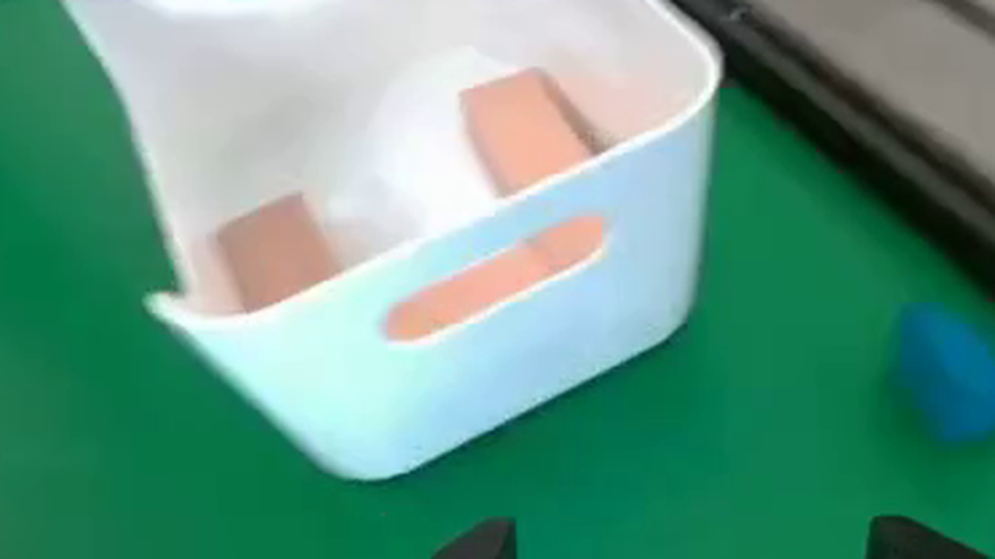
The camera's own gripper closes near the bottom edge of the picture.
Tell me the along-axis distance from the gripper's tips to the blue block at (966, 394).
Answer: About 4 in.
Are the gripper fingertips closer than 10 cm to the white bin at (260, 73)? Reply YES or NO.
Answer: NO.
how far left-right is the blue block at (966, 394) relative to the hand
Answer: 3 in to the right.
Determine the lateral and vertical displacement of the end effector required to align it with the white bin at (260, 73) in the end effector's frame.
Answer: 5 in to the left, 2 in up.
